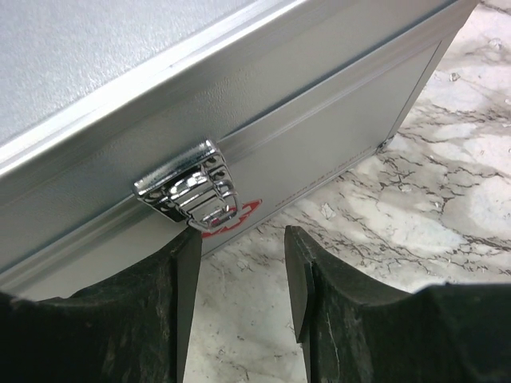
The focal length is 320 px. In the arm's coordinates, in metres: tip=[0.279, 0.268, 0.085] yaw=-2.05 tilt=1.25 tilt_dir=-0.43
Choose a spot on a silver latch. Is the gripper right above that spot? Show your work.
Silver latch: at (192, 189)
Going straight down, the gripper lands at: (242, 231)
Offset right in the image: about -0.008 m
Offset up in the image: about 0.002 m
Image right, in the arm's axes = (cos(yaw), sin(yaw)) = (cos(-2.05), sin(-2.05)) = (-0.461, -0.887)
Image up, in the arm's axes = (-sin(yaw), cos(yaw)) = (0.887, -0.461)
Move = offset right * image right + offset up * image up = -0.008 * (-0.461, -0.887) + 0.002 * (0.887, -0.461) = (0.005, 0.006) m
New position = tip + move = (0.279, 0.268) + (0.005, 0.006) = (0.284, 0.274) m
Length of the move = sqrt(0.005^2 + 0.006^2) = 0.008 m
Lined up (within 0.02 m)? 0.008 < 0.02, so yes
